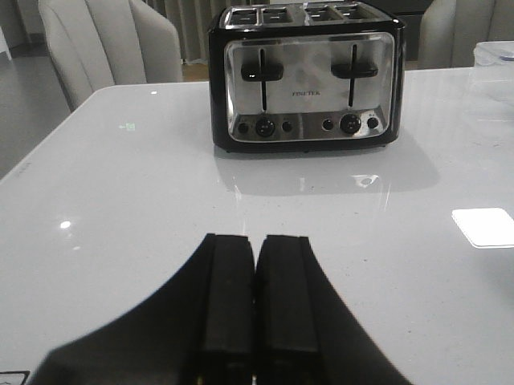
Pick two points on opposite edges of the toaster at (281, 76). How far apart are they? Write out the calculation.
Physical span: about 24.7 cm
Edges: (209, 80), (403, 72)
Apparent span = sqrt((403 - 209)^2 + (80 - 72)^2) = 194 px
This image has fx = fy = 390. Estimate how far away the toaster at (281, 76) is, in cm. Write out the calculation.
Distance = focal length * physical span / apparent span = 390 * 24.7 / 194 = 49.7 cm
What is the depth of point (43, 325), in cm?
31.7
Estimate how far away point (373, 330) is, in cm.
30.2
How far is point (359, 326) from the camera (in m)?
0.08
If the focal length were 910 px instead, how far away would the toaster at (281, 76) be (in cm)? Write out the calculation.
Distance = focal length * physical span / apparent span = 910 * 24.7 / 194 = 115.9 cm
